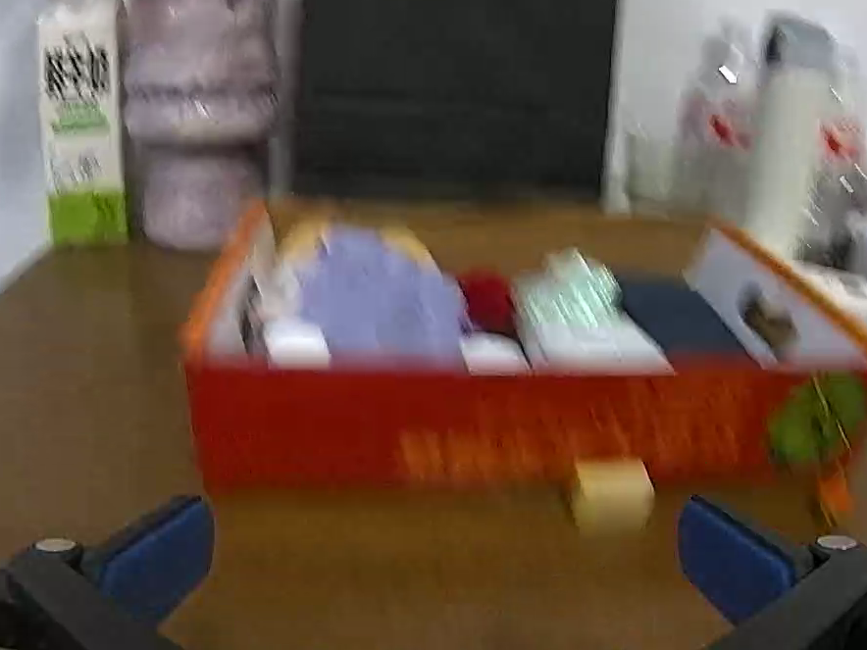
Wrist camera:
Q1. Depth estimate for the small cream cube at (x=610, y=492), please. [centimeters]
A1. about 29.4 cm

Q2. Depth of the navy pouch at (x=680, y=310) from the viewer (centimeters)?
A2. about 44.5 cm

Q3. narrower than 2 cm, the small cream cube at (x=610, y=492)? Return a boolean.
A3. false

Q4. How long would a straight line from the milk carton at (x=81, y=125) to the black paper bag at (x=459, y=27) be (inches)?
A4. about 12.6 in

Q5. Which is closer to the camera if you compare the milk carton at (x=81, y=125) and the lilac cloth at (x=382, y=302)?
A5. the lilac cloth

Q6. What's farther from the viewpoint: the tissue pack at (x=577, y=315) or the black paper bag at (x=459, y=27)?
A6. the black paper bag

